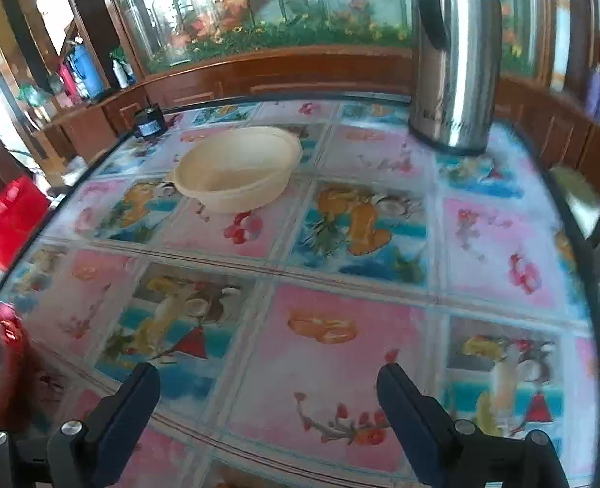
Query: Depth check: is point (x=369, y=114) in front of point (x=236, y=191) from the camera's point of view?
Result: no
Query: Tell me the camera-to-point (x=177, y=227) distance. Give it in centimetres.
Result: I'd say 31.8 centimeters.
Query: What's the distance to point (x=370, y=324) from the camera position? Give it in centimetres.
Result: Point (x=370, y=324) sits about 21.8 centimeters away.
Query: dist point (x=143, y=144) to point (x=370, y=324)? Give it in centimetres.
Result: I get 53.6 centimeters.
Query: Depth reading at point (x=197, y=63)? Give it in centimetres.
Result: Approximately 110.4 centimeters.
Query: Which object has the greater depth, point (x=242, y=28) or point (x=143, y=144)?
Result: Point (x=242, y=28), it's more distant.
